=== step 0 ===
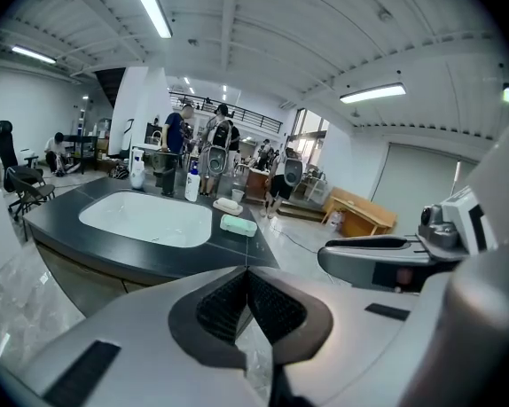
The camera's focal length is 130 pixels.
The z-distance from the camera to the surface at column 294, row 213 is 309 centimetres.
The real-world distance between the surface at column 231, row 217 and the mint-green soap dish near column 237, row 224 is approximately 5 centimetres.
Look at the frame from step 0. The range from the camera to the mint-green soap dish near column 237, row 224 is 44 centimetres.
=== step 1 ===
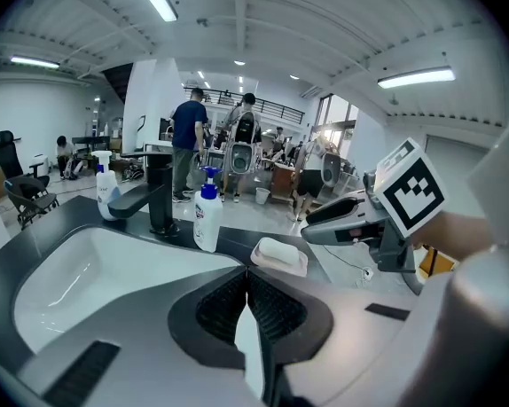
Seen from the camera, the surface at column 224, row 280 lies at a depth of 8 centimetres.
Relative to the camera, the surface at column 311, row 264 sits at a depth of 30 centimetres.
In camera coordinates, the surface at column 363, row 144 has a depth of 317 centimetres.
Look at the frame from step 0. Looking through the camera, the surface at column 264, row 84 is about 238 centimetres away.
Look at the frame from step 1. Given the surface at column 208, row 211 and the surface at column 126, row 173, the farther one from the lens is the surface at column 126, row 173.
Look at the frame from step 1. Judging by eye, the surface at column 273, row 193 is 272 centimetres from the camera.
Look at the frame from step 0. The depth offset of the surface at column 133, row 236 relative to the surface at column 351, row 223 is -253 centimetres.
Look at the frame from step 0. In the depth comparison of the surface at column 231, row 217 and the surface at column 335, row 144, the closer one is the surface at column 231, row 217.
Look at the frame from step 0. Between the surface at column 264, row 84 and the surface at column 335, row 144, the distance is 293 centimetres.
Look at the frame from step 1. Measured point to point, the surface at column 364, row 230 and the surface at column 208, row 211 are 23 centimetres apart.
